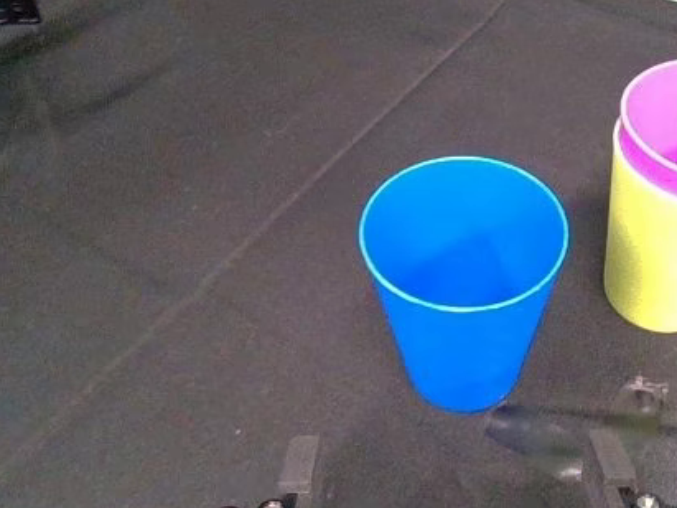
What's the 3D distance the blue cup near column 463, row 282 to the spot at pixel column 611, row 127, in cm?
15 centimetres.
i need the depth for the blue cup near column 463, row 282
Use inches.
10 inches.
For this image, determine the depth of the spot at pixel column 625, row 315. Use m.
0.26 metres.
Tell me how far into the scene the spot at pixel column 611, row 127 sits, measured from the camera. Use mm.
335 millimetres.
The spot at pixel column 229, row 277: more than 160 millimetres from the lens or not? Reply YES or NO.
YES.
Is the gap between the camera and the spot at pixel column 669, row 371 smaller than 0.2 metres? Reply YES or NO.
NO.
